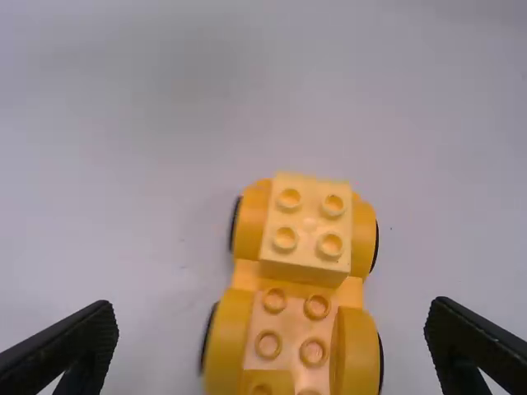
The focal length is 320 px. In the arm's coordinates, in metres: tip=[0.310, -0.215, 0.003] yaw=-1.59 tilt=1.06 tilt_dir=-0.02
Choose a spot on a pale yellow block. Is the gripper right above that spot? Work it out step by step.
Pale yellow block: pixel (306, 221)
Spot straight below the gripper: (272, 332)
Gap right in the image ≈ 0.013 m
Gap up in the image ≈ 0.035 m
Image right, in the arm's axes = (cos(yaw), sin(yaw)) = (cos(-1.59), sin(-1.59)) = (-0.019, -1.000)
Image up, in the arm's axes = (-sin(yaw), cos(yaw)) = (1.000, -0.019)
Move = gap right × image right + gap up × image up = 0.013 × (-0.019, -1.000) + 0.035 × (1.000, -0.019) = (0.035, -0.014) m
Target = tip + move = (0.310, -0.215) + (0.035, -0.014) = (0.345, -0.229) m
Length of the move = √(0.035² + (-0.014)²) = 0.038 m
Lined up (within 0.02 m)? 0.038 ≥ 0.02, so no
